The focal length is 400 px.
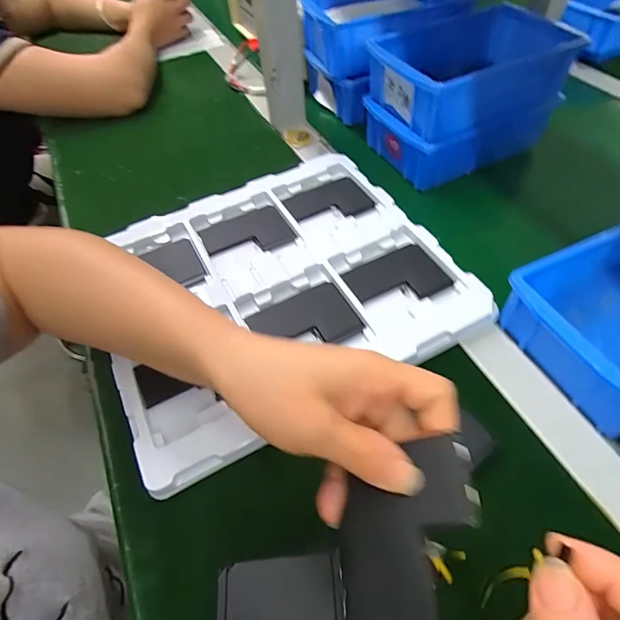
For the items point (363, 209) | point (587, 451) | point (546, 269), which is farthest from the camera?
point (363, 209)

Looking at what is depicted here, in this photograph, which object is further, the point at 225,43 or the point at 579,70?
the point at 225,43

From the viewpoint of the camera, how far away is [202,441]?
0.294 meters

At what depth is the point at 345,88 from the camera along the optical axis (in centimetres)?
53.1

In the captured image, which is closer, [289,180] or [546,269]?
[546,269]

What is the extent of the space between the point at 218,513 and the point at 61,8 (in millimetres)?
1048

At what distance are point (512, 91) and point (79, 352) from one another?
3.842 ft

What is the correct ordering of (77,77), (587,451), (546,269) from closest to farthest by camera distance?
(587,451) → (546,269) → (77,77)

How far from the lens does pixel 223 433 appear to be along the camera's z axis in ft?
0.978

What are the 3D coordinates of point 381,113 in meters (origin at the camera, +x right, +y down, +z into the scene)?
(0.083, -0.229, 0.467)

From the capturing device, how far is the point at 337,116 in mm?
593

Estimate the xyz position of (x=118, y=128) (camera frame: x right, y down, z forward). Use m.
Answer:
(-0.291, -0.275, 0.609)

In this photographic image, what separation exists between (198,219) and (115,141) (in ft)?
0.918

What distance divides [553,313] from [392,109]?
0.295 metres

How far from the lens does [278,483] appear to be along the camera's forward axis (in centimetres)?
29.5

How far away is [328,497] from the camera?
212mm

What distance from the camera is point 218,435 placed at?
11.69 inches

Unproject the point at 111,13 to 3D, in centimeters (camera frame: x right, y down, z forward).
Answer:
(-40.2, -60.3, 81.5)

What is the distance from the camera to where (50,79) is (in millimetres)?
582

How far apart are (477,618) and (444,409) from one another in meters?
0.149

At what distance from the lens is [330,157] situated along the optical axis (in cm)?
49.8

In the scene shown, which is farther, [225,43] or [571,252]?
[225,43]

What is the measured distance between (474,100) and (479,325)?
0.756 ft
